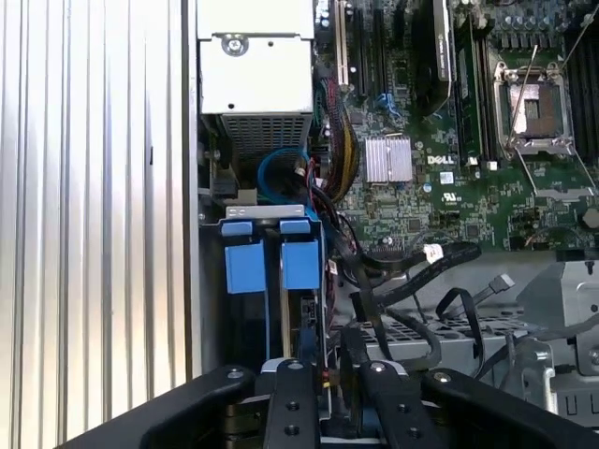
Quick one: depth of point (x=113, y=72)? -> 14.4 inches
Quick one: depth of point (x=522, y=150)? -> 14.0 inches
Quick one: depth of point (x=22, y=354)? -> 13.3 inches
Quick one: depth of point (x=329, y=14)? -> 14.0 inches
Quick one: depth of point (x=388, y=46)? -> 14.3 inches
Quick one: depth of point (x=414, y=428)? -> 3.2 inches
